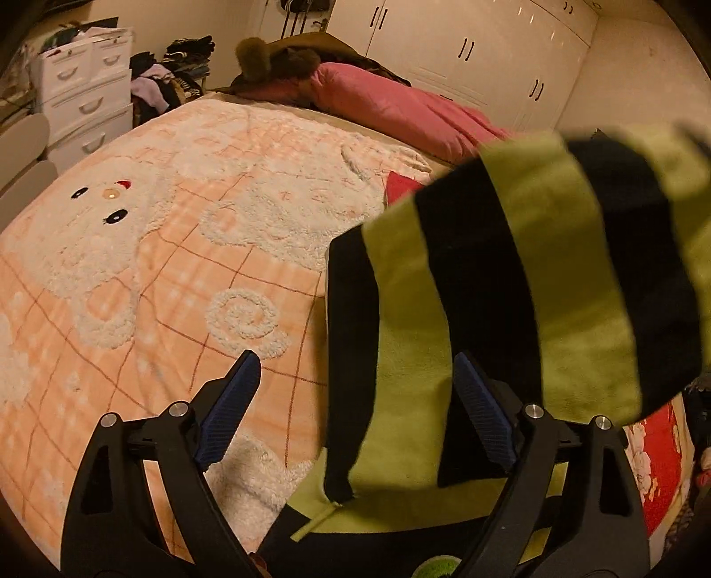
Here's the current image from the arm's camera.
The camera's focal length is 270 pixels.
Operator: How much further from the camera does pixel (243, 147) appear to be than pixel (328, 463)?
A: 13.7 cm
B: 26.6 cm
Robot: B: 26.6 cm
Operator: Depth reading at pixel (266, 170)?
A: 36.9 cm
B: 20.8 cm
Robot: A: 36.9 cm
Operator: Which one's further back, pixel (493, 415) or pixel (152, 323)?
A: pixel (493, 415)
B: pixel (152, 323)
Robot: B: pixel (152, 323)
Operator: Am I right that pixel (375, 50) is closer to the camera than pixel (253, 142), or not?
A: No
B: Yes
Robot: A: No
